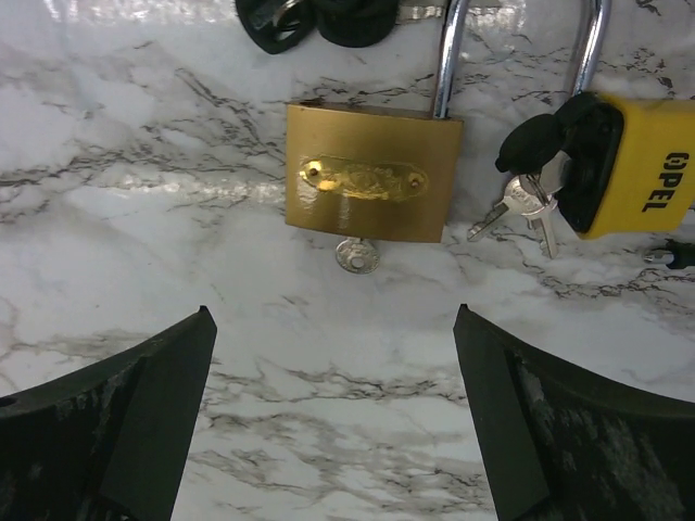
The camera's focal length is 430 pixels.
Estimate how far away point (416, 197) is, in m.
0.167
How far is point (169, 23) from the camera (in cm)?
16.2
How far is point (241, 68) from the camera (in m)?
0.167
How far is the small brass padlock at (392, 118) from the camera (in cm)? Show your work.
True size ≈ 6.4 cm
Edge pixels: (287, 113), (461, 122)
Apparent size = √((461 − 287)² + (122 − 113)²) = 174 px
Depth = focal length × true size / apparent size = 430 × 6.4 / 174 = 15.8 cm
